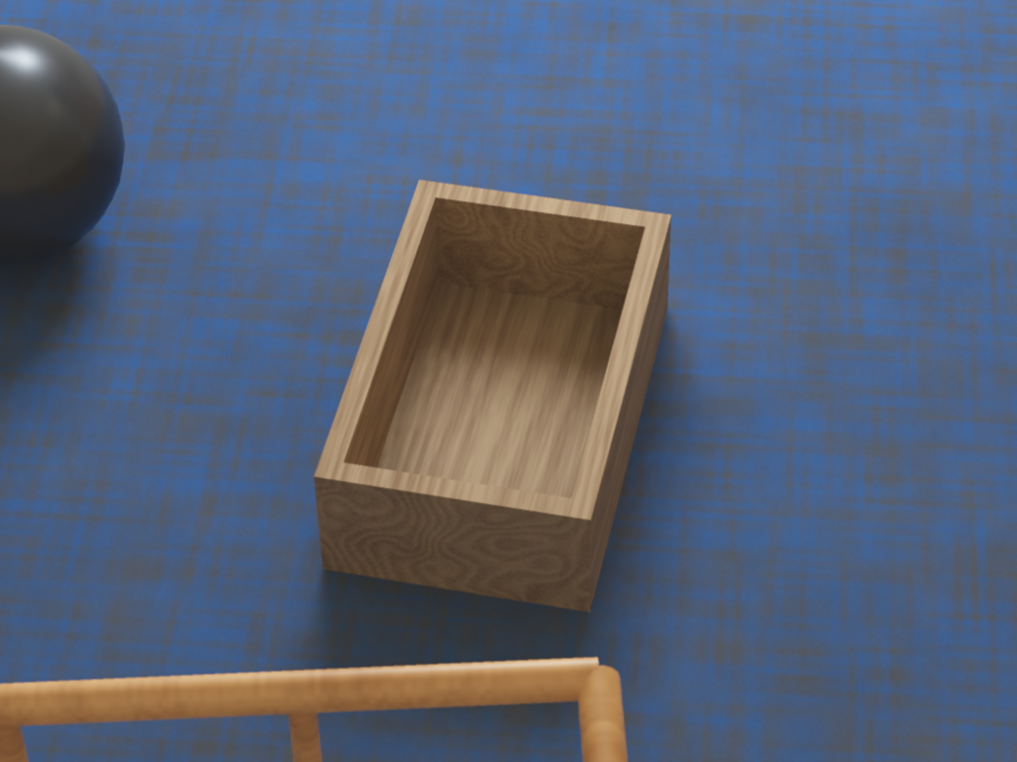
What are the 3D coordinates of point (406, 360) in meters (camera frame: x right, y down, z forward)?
(-0.027, -0.005, 0.774)

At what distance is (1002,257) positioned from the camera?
31.96 inches

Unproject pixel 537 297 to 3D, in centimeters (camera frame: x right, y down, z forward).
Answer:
(0.8, -2.3, 79.9)

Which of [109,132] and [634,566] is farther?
[109,132]

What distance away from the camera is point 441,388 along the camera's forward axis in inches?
30.54

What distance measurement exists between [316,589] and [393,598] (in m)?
0.02

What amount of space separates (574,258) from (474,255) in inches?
1.11

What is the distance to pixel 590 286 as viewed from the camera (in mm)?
791

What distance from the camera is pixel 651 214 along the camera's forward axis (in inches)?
30.47

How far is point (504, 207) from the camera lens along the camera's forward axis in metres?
0.78

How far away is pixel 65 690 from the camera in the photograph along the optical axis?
0.47 meters

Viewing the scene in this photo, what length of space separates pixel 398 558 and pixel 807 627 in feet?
0.34

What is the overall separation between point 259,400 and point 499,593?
0.310 feet

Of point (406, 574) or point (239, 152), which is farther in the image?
point (239, 152)

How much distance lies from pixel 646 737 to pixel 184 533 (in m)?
0.13

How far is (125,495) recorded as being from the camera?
755 millimetres

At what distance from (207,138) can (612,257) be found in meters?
0.14

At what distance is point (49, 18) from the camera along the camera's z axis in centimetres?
89.0

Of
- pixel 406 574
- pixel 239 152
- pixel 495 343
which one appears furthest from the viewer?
pixel 239 152

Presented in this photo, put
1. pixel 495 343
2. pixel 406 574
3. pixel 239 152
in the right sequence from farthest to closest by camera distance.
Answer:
pixel 239 152, pixel 495 343, pixel 406 574

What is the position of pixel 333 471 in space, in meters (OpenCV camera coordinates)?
(-0.043, 0.022, 0.712)

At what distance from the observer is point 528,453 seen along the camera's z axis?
75.9cm
